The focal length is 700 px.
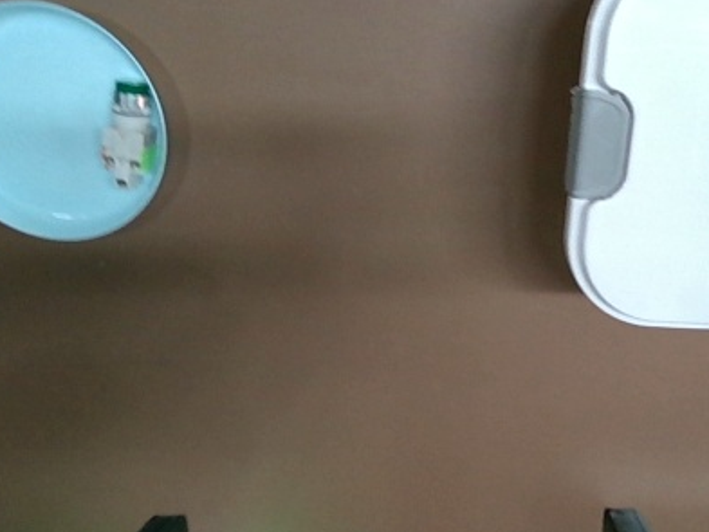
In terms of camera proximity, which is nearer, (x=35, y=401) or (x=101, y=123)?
(x=101, y=123)

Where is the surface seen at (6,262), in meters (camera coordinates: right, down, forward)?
(-0.297, -0.003, 0.642)

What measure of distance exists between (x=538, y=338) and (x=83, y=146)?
414mm

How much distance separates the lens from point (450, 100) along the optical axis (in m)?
0.549

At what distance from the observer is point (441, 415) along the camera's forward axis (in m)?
0.653

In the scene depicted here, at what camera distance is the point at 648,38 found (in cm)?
37.3

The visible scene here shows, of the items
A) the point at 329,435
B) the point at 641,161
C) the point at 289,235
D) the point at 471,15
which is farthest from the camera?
the point at 329,435

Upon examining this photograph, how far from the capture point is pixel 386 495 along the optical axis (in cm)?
69.2

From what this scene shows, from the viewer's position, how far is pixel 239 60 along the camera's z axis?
557 millimetres

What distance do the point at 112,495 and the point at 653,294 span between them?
56.2cm

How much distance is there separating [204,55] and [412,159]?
180 mm

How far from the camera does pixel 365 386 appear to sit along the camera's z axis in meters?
0.650

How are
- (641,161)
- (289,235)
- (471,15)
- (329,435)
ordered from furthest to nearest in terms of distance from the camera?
(329,435) → (289,235) → (471,15) → (641,161)

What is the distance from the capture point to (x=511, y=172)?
22.19 inches

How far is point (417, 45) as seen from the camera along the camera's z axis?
537 millimetres

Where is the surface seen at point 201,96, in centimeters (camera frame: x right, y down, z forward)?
(-11.9, -13.4, 57.1)

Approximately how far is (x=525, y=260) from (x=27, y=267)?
43.0cm

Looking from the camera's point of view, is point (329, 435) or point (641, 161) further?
point (329, 435)

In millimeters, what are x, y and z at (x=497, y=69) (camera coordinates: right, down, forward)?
(112, -154, 536)

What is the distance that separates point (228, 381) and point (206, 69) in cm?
27.9

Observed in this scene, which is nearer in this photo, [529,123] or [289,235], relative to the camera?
[529,123]

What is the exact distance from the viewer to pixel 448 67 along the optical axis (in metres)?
0.540

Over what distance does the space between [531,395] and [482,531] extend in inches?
6.43
